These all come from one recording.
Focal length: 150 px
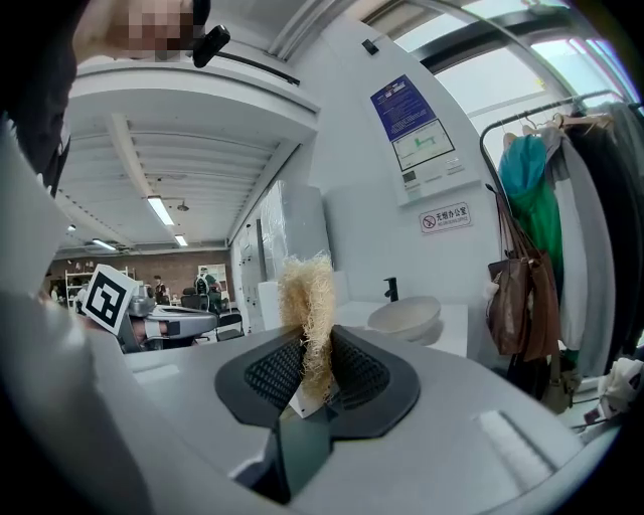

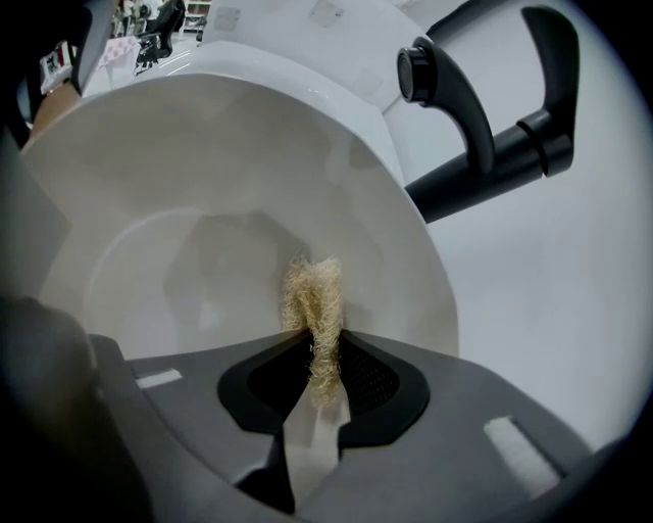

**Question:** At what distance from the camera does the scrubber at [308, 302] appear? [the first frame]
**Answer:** 0.096 m.

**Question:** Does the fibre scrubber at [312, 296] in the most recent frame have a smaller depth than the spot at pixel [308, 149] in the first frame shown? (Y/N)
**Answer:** Y.

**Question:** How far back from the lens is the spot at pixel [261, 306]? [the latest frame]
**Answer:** 0.116 m.

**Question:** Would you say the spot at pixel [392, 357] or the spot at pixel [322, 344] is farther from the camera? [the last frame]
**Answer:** The spot at pixel [322, 344].

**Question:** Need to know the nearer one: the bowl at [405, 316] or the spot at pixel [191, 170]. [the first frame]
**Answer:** The bowl at [405, 316].

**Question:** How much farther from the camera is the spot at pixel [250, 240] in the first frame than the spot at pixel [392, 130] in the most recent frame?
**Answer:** 1.168 m.

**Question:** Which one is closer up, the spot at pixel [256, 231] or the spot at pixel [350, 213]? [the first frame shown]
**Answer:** The spot at pixel [350, 213].

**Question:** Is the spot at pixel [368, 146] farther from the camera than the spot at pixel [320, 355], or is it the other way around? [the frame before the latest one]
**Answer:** The spot at pixel [368, 146].

